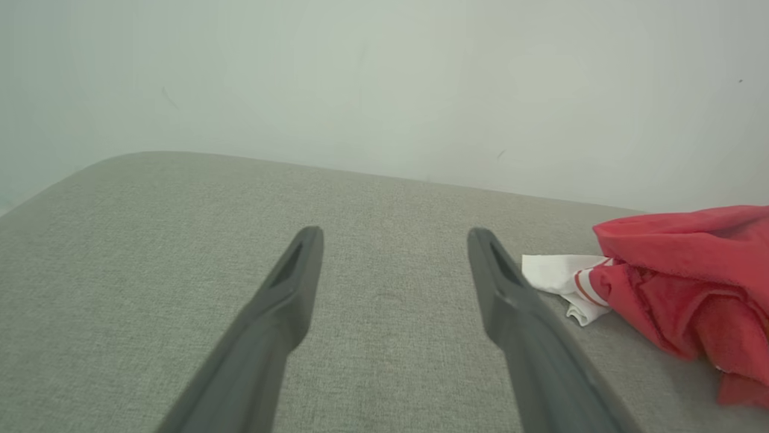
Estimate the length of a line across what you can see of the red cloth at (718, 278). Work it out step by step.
Physical span ~ 12.7 cm
Edge pixels: (712, 209), (731, 403)
Span in the image = sqrt((731 - 712)**2 + (403 - 209)**2) = 195 px
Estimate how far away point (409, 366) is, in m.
0.224
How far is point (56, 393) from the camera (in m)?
0.183
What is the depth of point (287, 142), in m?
0.632
